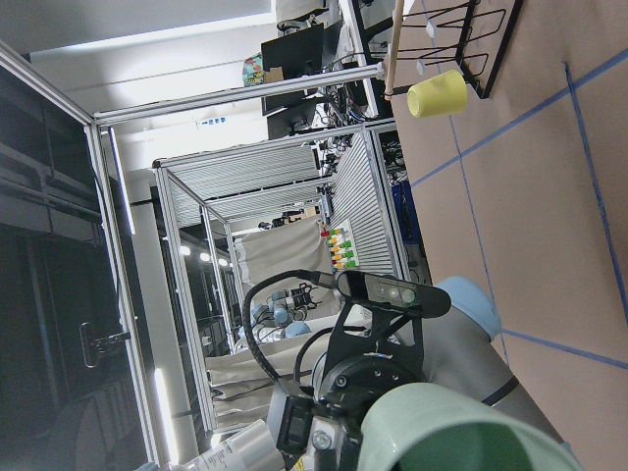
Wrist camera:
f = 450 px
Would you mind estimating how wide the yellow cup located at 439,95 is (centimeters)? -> Somewhere near 6 cm.
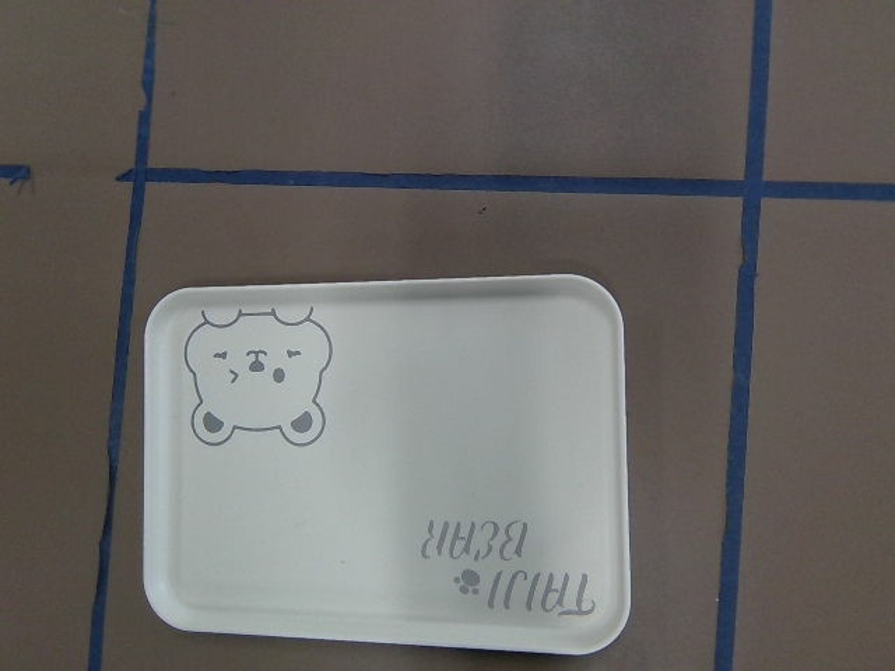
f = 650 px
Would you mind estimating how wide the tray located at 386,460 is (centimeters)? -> Somewhere near 31 cm.
